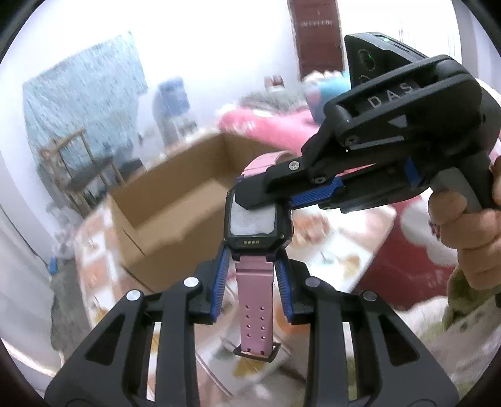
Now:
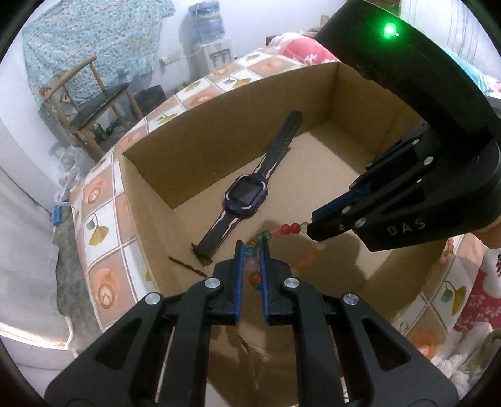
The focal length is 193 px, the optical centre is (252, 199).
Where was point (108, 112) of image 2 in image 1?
[97, 180]
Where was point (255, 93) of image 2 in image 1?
[169, 162]
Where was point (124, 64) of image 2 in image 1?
[109, 138]
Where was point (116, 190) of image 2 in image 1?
[106, 223]
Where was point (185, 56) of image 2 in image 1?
[159, 130]
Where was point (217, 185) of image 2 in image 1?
[158, 214]
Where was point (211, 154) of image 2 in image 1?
[152, 196]
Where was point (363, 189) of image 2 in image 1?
moved
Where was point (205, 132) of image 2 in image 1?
[147, 184]
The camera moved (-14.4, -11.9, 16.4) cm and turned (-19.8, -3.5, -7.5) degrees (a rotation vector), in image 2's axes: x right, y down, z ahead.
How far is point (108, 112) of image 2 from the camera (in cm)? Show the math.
Same point in image 1: (97, 180)
Lens distortion: too large to triangulate
Estimated depth ≈ 113.4 cm
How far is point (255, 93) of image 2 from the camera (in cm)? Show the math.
Same point in image 1: (169, 162)
Lens distortion: too large to triangulate
Estimated depth ≈ 18.5 cm
